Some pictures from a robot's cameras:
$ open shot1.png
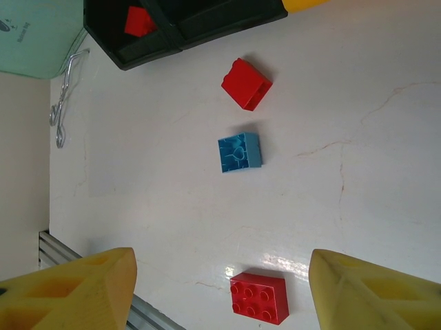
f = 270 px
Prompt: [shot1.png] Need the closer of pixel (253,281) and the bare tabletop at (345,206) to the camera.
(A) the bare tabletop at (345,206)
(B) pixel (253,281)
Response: (A)

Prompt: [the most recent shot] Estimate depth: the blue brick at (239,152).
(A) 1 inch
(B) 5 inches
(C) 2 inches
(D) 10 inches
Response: (D)

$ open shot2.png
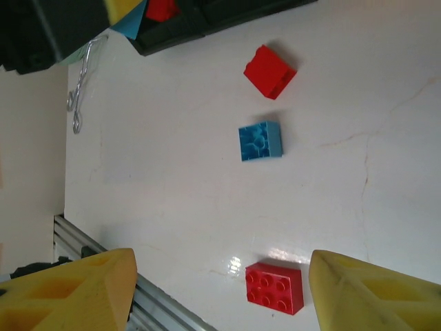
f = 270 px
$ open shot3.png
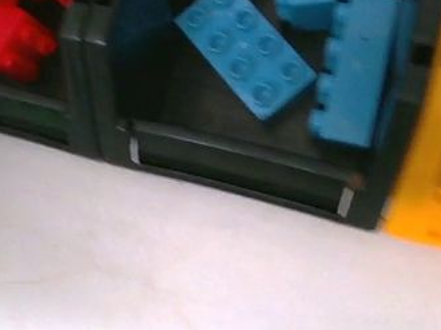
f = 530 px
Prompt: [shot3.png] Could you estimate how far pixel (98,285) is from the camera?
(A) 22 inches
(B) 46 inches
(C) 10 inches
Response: (C)

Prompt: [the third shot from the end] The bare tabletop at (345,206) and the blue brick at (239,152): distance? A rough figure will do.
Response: 4 inches

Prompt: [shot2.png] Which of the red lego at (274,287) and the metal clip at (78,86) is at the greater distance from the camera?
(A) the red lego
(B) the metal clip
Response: (B)

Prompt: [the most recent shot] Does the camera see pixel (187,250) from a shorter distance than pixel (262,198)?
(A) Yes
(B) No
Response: (B)

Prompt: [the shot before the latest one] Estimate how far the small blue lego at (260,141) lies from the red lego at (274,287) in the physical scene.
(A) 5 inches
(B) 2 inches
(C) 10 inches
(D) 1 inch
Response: (A)

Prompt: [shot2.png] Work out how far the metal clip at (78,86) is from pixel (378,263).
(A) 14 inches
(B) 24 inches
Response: (B)

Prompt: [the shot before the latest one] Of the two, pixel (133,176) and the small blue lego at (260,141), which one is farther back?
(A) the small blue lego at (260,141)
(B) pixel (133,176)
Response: (B)

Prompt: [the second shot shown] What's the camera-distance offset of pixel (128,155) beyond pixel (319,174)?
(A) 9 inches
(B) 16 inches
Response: (A)

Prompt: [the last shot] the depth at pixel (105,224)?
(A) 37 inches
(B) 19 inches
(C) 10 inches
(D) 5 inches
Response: (C)

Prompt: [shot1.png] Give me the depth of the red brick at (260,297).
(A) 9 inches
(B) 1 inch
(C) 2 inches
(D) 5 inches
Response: (A)

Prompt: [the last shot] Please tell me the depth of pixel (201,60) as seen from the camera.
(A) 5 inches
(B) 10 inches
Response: (B)

